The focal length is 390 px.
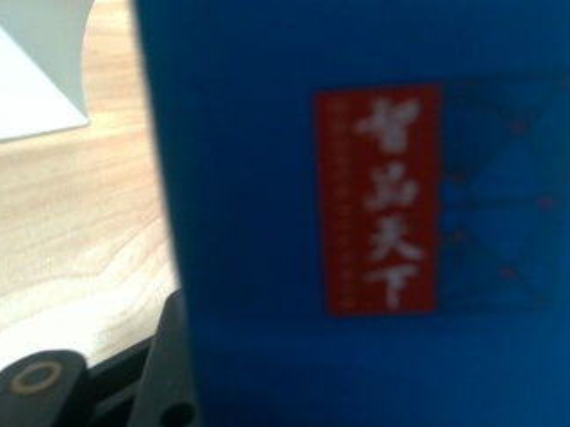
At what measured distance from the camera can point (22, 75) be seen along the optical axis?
25.1 centimetres

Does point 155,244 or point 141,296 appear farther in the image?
point 155,244

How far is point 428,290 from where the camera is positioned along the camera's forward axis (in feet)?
0.163

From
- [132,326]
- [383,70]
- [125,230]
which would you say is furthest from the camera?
[125,230]

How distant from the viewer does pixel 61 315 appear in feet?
0.593

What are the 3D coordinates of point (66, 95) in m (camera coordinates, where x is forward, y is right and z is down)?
(0.259, -0.143, -0.078)

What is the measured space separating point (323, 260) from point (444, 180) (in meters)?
0.018

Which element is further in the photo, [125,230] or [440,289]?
[125,230]

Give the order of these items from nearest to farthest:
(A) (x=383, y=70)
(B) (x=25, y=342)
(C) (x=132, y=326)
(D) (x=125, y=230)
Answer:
(A) (x=383, y=70) < (B) (x=25, y=342) < (C) (x=132, y=326) < (D) (x=125, y=230)

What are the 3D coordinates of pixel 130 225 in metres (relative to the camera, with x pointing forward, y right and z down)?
(0.232, -0.091, 0.007)

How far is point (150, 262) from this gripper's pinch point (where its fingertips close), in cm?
14.6

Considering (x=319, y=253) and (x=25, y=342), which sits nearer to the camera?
(x=319, y=253)

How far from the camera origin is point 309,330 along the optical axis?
0.174ft

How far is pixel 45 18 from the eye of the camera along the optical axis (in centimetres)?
24.3

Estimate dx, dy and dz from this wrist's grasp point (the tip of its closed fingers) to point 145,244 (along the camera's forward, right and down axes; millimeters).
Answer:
(117, -97, 11)

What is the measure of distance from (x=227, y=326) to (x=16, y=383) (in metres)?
0.041

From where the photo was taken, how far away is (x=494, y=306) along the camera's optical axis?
50mm

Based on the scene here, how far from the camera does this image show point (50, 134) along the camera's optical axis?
238 mm

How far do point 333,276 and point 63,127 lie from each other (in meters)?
0.250

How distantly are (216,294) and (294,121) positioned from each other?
25mm

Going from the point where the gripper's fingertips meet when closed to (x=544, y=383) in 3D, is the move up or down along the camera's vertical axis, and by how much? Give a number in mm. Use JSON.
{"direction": "down", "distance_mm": 17}

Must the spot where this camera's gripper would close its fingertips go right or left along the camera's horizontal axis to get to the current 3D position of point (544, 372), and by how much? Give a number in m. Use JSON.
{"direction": "right", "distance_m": 0.021}

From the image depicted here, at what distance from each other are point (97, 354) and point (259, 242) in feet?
0.541

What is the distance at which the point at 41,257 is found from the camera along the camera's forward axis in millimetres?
192

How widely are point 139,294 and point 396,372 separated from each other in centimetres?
18.2

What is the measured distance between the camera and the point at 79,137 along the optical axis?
0.819ft

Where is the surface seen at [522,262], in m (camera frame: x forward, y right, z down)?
(0.047, 0.030, 0.006)
